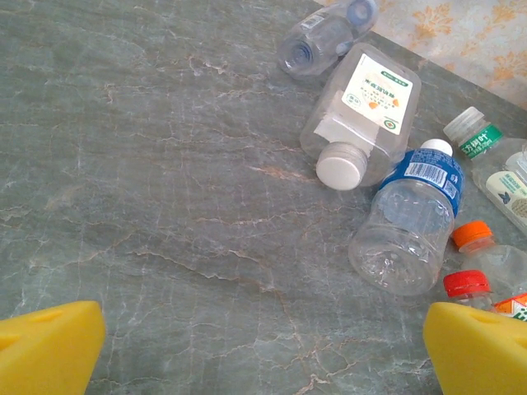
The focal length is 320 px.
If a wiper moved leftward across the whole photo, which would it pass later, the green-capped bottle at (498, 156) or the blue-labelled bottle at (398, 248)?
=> The blue-labelled bottle
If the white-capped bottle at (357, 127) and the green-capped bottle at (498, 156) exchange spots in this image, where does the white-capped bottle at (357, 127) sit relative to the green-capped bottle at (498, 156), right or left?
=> Right
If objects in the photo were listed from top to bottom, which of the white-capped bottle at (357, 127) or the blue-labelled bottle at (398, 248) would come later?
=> The blue-labelled bottle
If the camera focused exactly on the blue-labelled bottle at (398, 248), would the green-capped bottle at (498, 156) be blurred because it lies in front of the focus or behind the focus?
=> Behind the focus
